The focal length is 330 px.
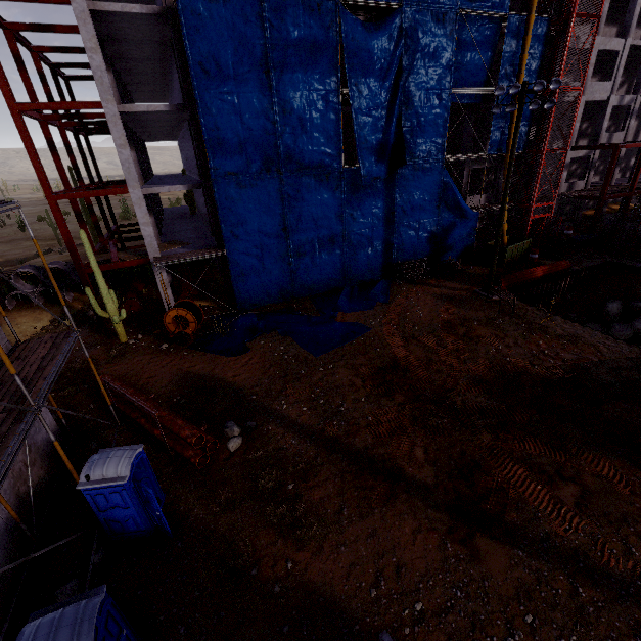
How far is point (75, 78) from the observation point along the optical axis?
26855 mm

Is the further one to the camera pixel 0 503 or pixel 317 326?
pixel 317 326

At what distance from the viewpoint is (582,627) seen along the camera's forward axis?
6.69 metres

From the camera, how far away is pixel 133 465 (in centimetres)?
836

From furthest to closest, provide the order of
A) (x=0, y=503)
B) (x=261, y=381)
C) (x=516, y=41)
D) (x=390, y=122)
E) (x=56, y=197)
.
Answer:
(x=516, y=41) → (x=390, y=122) → (x=56, y=197) → (x=261, y=381) → (x=0, y=503)

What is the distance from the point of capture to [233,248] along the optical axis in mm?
19772

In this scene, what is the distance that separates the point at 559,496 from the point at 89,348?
2198 centimetres

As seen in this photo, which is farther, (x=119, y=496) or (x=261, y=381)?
(x=261, y=381)

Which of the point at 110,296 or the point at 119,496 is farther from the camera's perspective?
the point at 110,296

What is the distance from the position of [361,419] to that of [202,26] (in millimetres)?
19018

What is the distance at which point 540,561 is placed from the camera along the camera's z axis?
7758 millimetres

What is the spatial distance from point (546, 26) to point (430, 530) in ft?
103

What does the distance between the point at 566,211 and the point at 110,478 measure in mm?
49403

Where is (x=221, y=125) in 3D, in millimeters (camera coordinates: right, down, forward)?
(-5162, -10185, 17026)

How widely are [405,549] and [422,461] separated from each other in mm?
2915

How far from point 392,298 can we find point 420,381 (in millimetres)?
8871

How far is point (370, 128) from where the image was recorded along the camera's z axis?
1984 centimetres

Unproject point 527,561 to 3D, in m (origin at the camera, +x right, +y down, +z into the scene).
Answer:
(4.90, 5.72, 7.77)

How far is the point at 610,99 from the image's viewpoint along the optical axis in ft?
95.7

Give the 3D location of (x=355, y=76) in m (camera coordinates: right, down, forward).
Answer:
(1.97, -13.77, 18.37)

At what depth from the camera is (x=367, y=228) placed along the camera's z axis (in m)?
22.8

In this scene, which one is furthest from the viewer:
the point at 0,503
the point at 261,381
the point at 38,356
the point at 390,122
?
the point at 390,122

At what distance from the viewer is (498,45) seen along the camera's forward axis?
25.5 m
